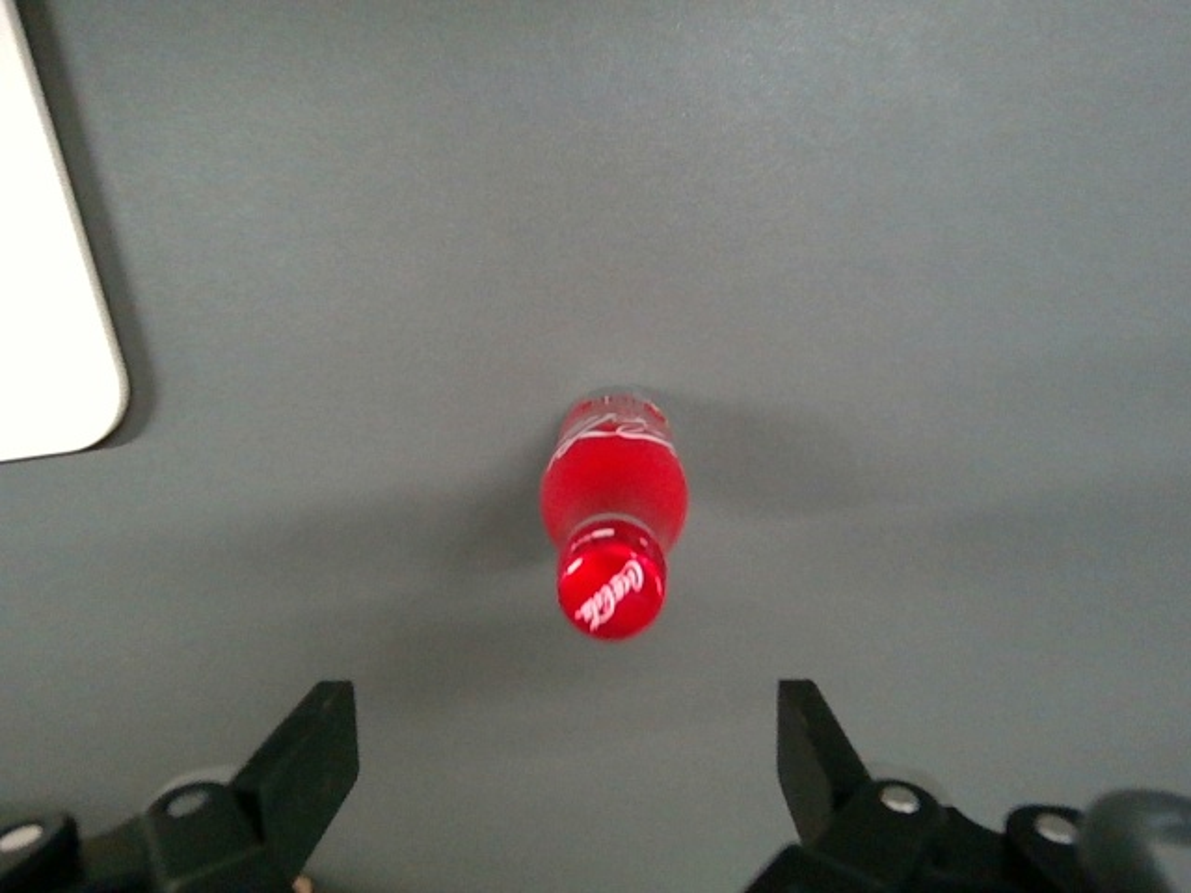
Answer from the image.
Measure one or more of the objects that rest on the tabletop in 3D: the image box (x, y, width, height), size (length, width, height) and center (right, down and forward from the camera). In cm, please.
1. red bottle: [542, 393, 147, 247], [4.7, 3.8, 16.9], [0.6, 0.9, 26.0] cm

